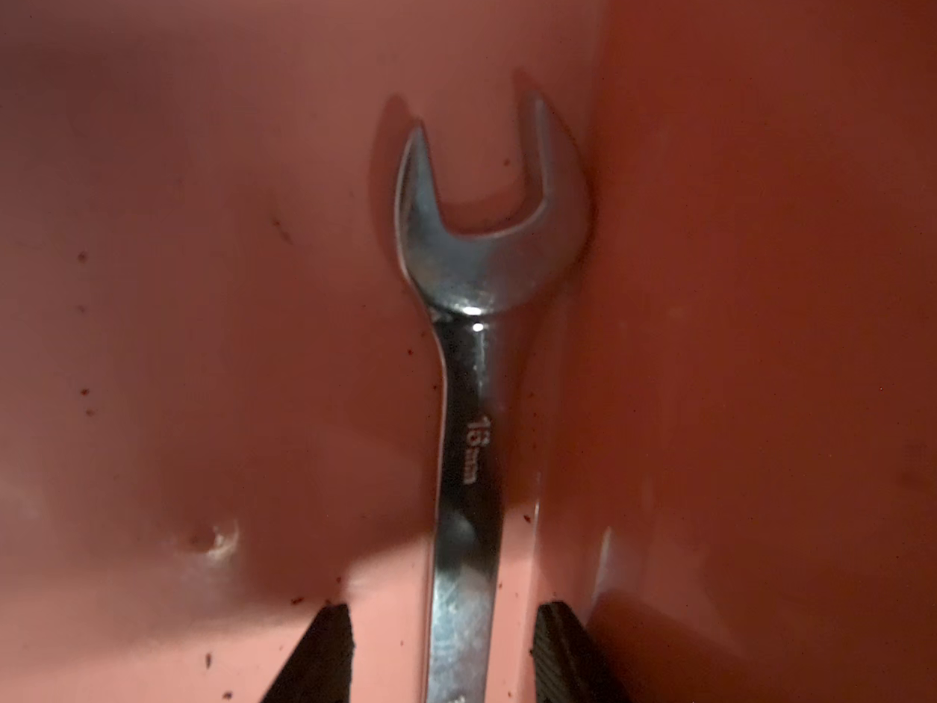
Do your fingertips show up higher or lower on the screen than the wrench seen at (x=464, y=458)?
Lower.
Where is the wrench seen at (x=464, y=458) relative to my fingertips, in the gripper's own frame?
Right 0.4 cm, up 2.7 cm and forward 1.3 cm.
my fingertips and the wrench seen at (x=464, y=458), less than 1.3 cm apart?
Nope.
